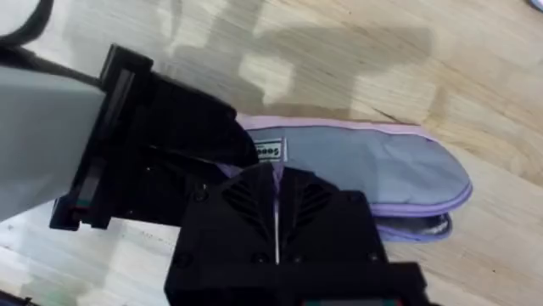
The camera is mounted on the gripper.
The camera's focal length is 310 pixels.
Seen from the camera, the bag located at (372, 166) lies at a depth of 241 millimetres.
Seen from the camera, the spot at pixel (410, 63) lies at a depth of 295 millimetres.
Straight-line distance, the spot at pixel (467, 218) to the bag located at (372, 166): 167 millimetres.
